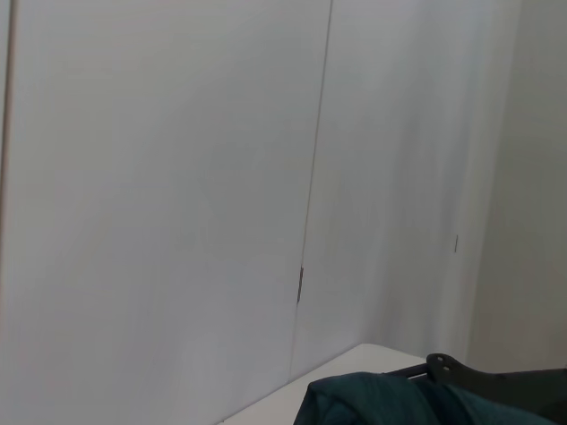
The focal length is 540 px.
| measured depth of the spot at (470, 309) | 59.1 in |
| distance from camera to the spot at (188, 318) | 18.8 in |
| measured depth of the spot at (320, 118) | 24.5 in |
| farther from camera (the spot at (546, 277) vs the spot at (33, 122)) | the spot at (546, 277) |
